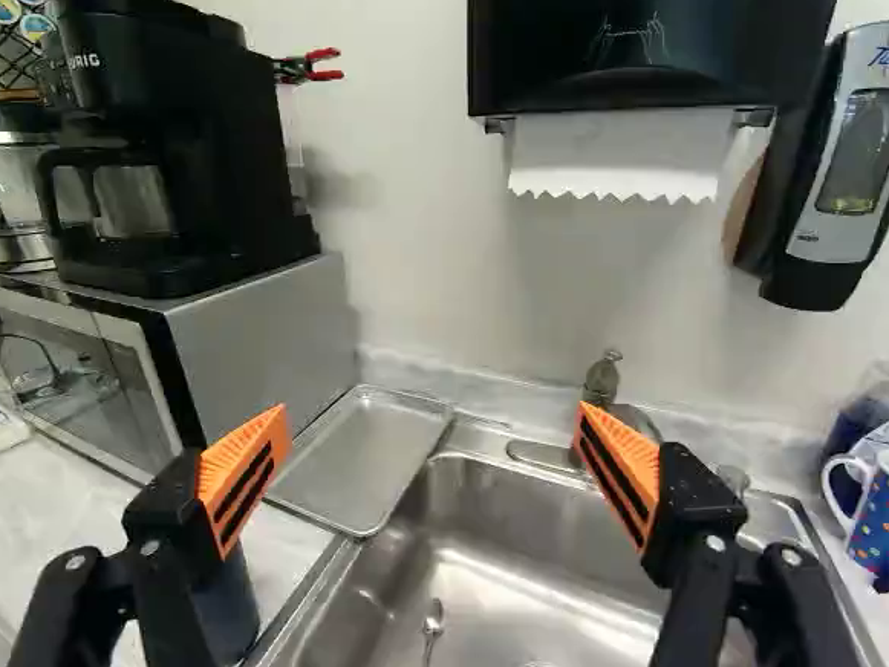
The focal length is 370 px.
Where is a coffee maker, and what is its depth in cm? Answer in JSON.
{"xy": [158, 89], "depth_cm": 39.3}
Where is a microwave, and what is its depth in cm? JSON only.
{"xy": [133, 380], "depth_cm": 43.8}
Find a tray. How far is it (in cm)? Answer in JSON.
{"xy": [351, 467], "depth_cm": 63.0}
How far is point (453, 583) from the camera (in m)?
0.641
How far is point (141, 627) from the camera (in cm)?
8.4
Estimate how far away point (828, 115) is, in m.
0.370
